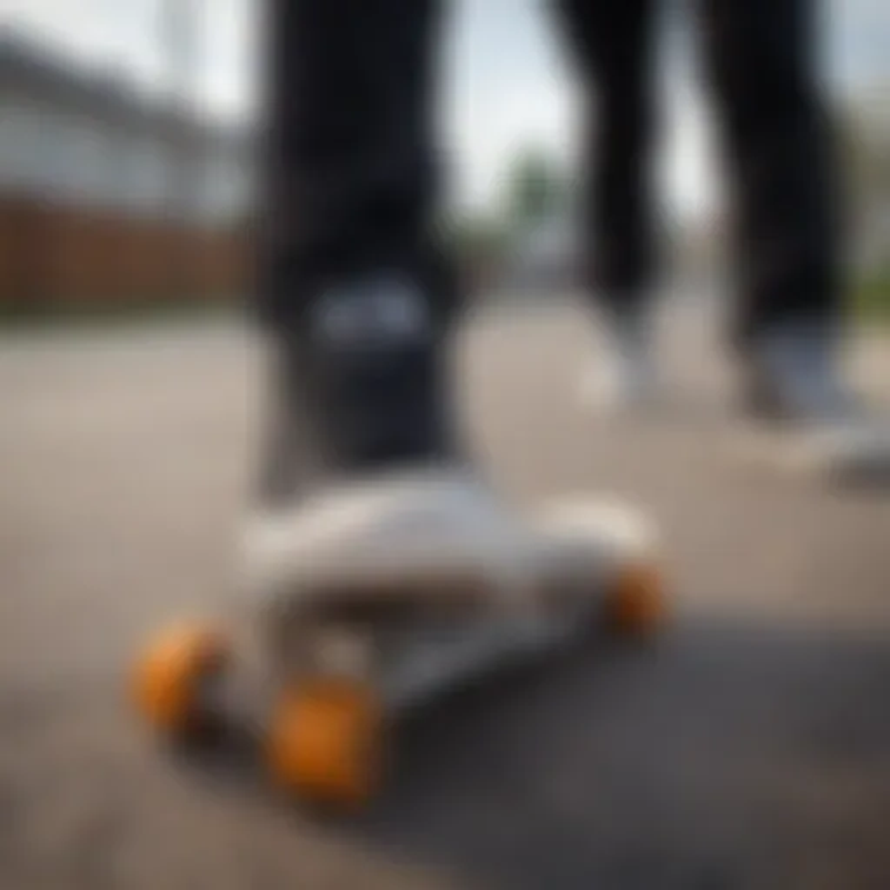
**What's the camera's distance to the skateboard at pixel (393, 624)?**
about 1.23m

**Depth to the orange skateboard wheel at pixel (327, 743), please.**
about 1.11m

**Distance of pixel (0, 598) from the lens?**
about 1.44m

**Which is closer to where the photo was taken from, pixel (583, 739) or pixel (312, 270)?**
pixel (583, 739)

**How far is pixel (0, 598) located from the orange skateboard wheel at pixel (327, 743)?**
about 0.42m

